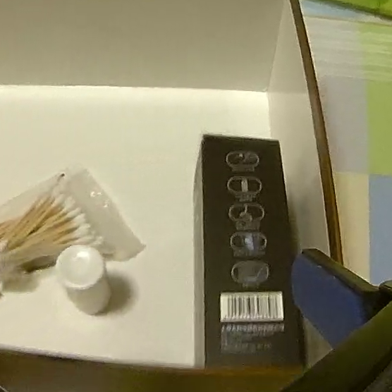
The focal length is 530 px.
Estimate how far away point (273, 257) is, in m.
0.240
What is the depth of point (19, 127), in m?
0.399
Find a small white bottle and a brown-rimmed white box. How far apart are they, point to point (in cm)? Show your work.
Small white bottle: at (83, 276), depth ≈ 27.4 cm
Brown-rimmed white box: at (66, 30), depth ≈ 37.4 cm
Offset in the image plane ≈ 15.2 cm
Depth offset = 37.4 - 27.4 = 10.0 cm
Straight-line distance = √(offset in the image plane² + depth offset²) = √(15.2² + 10.0²) = 18.2 cm
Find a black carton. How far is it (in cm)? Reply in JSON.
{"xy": [249, 241], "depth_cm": 24.6}
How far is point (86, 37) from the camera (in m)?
0.379
